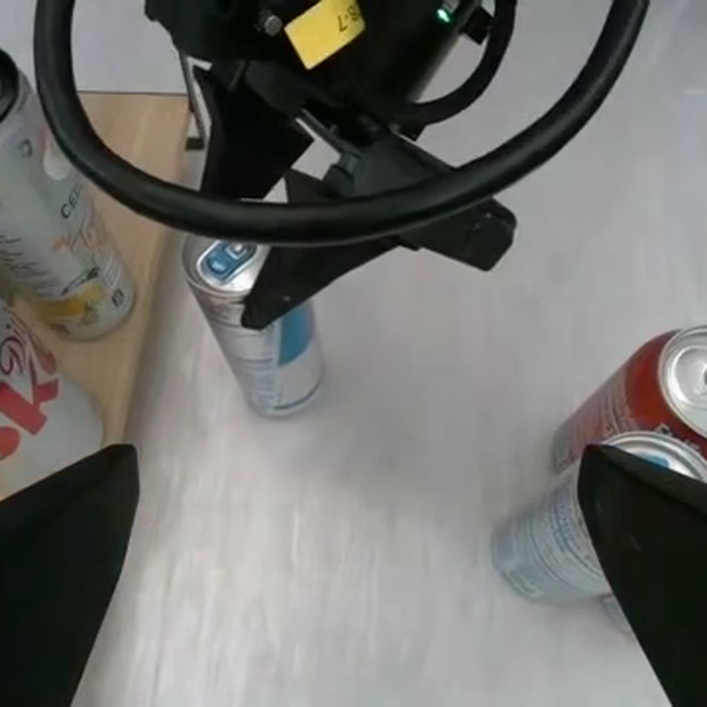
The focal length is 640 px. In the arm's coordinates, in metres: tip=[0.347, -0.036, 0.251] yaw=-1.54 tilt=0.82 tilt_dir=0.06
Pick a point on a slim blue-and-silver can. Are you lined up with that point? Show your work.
Slim blue-and-silver can: pixel (254, 336)
Spot straight below the gripper: (332, 614)
Error right in the picture ≈ -0.034 m
Error up in the picture ≈ 0.107 m
Picture right, in the arm's axes = (cos(yaw), sin(yaw)) = (cos(-1.54), sin(-1.54)) = (0.031, -1.000)
Picture up, in the arm's axes = (-sin(yaw), cos(yaw)) = (1.000, 0.031)
Move = error right · picture right + error up · picture up = -0.034 · (0.031, -1.000) + 0.107 · (1.000, 0.031) = (0.106, 0.037) m
New position = tip + move = (0.347, -0.036) + (0.106, 0.037) = (0.453, 0.001) m
Distance to move = √(0.106² + 0.037²) = 0.112 m
Lined up (within 0.02 m)? 0.112 ≥ 0.02, so no
